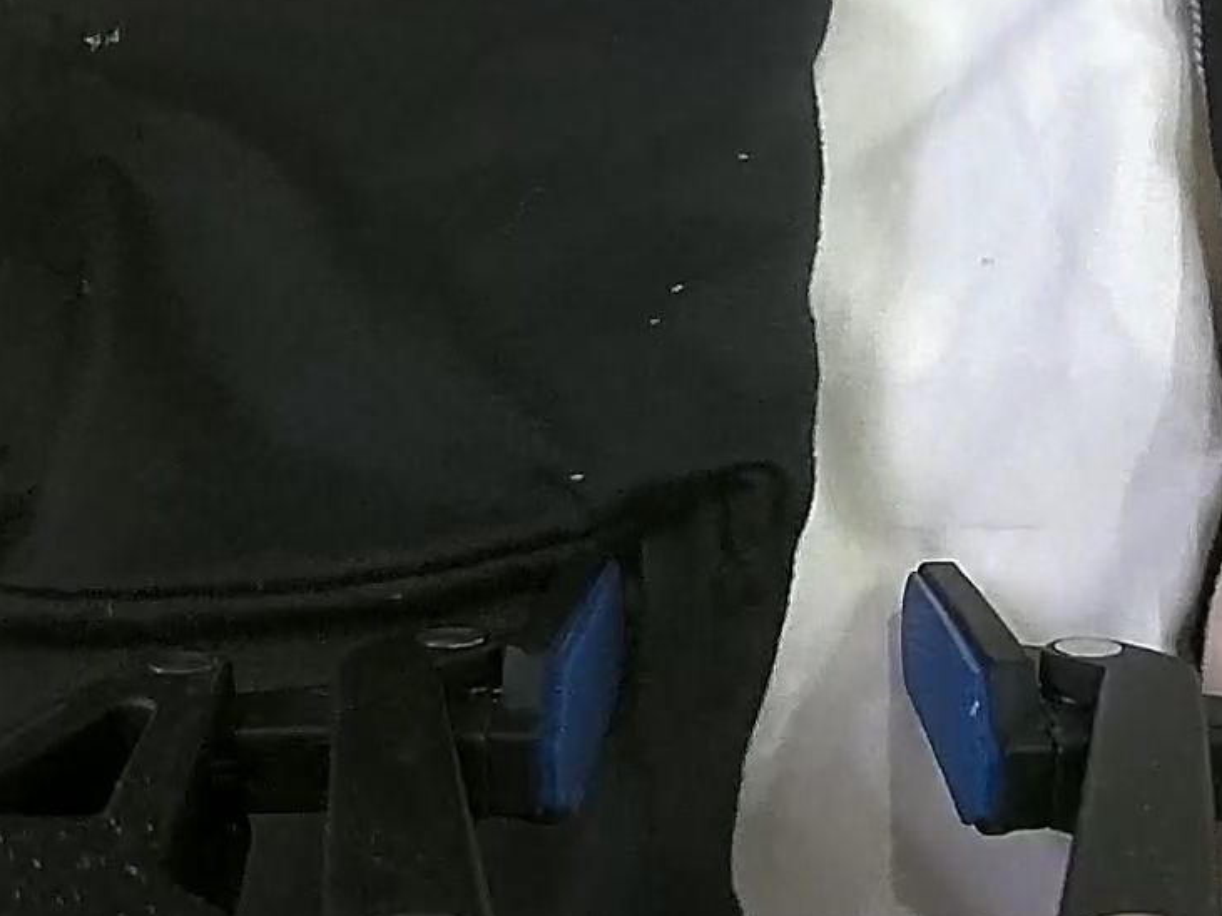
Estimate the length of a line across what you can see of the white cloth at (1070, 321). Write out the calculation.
Physical size ≈ 6.1 cm
Edges: (811, 296), (1216, 336)
Size in pixels = √((1216 − 811)² + (336 − 296)²) = 407 px
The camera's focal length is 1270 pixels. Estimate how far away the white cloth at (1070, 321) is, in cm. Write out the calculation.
Distance = focal length × physical size / size in pixels = 1270 × 6.1 / 407 = 19.0 cm
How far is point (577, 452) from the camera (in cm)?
18.4
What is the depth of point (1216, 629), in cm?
13.2
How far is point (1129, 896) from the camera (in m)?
0.061
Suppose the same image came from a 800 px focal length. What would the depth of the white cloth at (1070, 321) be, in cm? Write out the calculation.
Distance = focal length × physical size / size in pixels = 800 × 6.1 / 407 = 12.0 cm
